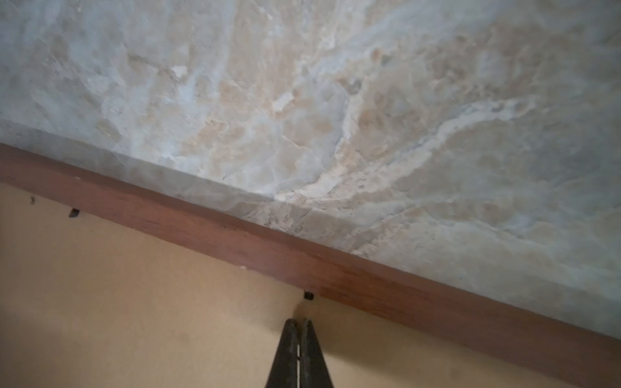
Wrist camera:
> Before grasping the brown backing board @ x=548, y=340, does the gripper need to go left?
No
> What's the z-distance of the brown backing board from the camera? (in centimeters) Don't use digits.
Seven centimetres
